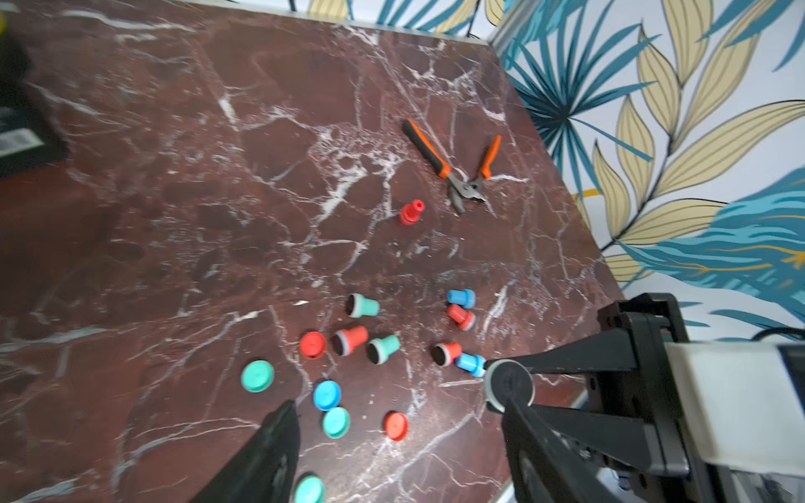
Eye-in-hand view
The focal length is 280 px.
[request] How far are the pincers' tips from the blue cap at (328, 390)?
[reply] 238 mm
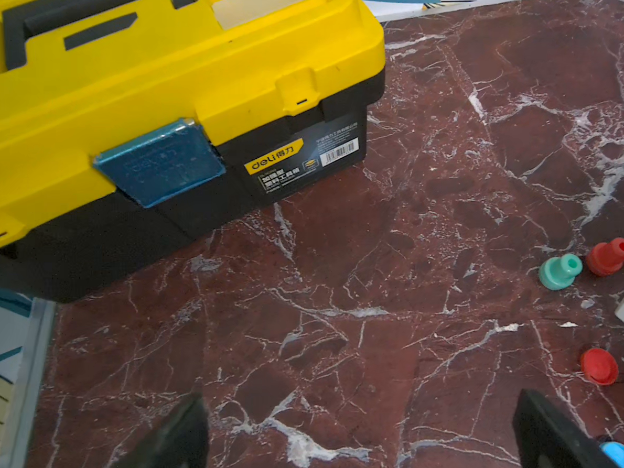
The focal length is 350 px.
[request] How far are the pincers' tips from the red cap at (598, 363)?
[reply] 295 mm
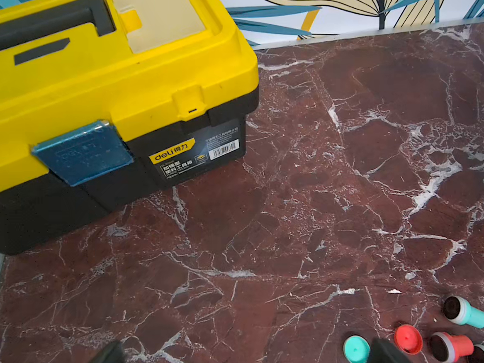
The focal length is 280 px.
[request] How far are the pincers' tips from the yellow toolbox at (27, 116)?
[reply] 237 mm
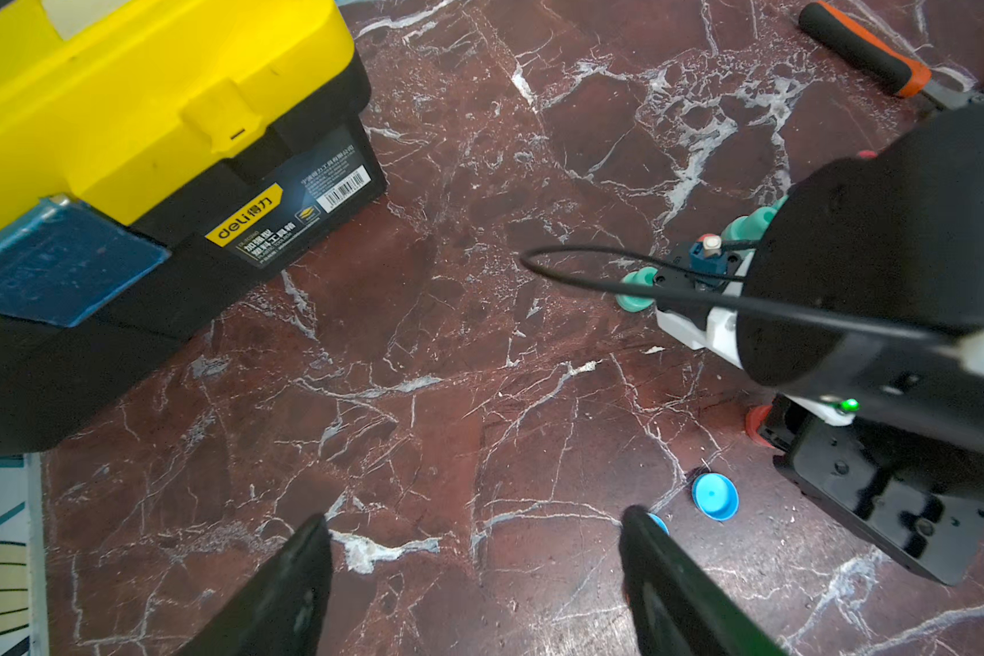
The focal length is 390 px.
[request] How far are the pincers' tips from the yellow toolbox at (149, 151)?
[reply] 204 mm
